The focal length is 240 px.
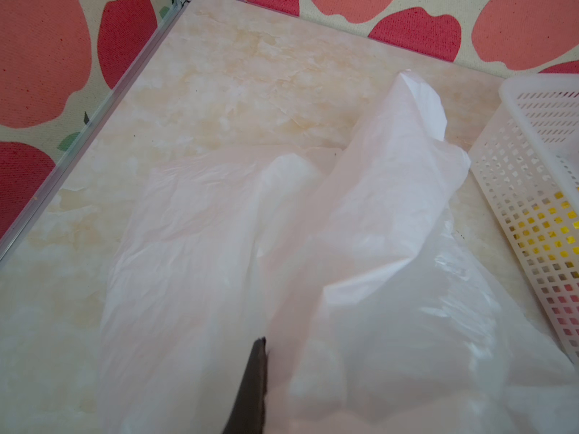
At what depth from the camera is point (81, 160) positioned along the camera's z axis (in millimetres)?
292

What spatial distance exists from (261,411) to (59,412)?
0.269 meters

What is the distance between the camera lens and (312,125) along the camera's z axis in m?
0.389

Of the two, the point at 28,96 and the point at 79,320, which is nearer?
the point at 79,320

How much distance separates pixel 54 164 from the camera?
324 millimetres

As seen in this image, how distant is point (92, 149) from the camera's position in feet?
0.984

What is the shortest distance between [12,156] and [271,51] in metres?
0.415

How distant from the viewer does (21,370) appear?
0.675ft

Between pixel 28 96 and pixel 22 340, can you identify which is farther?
pixel 28 96

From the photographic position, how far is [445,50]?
539 millimetres

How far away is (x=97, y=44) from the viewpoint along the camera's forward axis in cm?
34.3

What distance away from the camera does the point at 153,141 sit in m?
0.324

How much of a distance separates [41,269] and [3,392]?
105mm

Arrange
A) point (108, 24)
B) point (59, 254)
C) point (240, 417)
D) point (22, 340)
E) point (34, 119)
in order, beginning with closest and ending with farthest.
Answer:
point (240, 417), point (22, 340), point (59, 254), point (34, 119), point (108, 24)

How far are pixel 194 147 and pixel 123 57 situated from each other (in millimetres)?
249

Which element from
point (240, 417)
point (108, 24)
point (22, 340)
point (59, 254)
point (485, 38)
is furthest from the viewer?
point (485, 38)

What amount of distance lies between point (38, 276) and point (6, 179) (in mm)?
135

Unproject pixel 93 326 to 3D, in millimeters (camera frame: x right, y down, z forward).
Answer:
(-200, 104, 230)

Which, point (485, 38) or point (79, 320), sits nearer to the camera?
point (79, 320)

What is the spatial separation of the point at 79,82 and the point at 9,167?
0.148 meters

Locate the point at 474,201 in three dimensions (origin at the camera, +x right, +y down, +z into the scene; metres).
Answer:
(0.269, -0.022, 0.387)

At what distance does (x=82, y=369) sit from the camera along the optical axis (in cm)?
21.6

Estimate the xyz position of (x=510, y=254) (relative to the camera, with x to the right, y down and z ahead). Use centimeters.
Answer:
(29.4, 4.7, 36.1)
